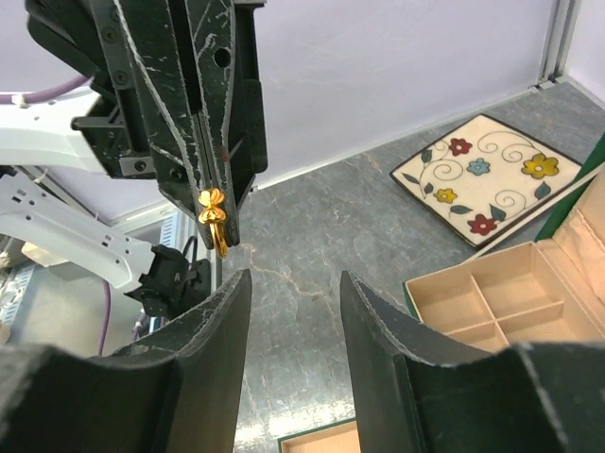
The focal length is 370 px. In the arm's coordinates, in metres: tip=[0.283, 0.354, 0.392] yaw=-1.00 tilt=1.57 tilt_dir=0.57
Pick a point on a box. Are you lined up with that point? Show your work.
Box: at (532, 292)
Going straight down, the gripper lands at: (390, 445)
Gap right in the image ≈ 0.207 m
Gap up in the image ≈ 0.158 m
Image right, in the arm's axes = (cos(yaw), sin(yaw)) = (cos(-1.00), sin(-1.00)) = (0.540, -0.841)
Image up, in the arm's axes = (-sin(yaw), cos(yaw)) = (0.841, 0.540)
Move = gap right * image right + gap up * image up = 0.207 * (0.540, -0.841) + 0.158 * (0.841, 0.540) = (0.245, -0.089) m
Goal = tip + move = (0.283, 0.354) + (0.245, -0.089) = (0.528, 0.265) m
Distance to move = sqrt(0.245^2 + (-0.089)^2) = 0.261 m
Lined up (within 0.02 m)? 0.261 >= 0.02, so no
